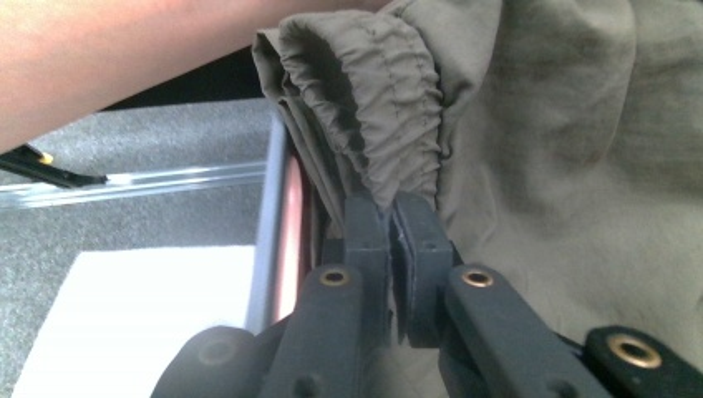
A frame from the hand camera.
[request] How distant is point (206, 213) from point (541, 271) in cm? No need to be exact.
[reply] Looks like 101 centimetres.
[request] How distant is point (426, 216) from point (90, 314) in cm? No need to be exact.
[reply] Looks like 17 centimetres.
[request] How distant is point (256, 153) from point (475, 320) in cm? No need to be exact.
[reply] Looks like 116 centimetres.
[request] Which one is deeper in the image, point (123, 196) or point (475, 320)?
[reply] Point (123, 196) is further away.
[request] Give me the depth of point (90, 314). Answer in cm. No need to be exact.
[reply] Roughly 17 centimetres.
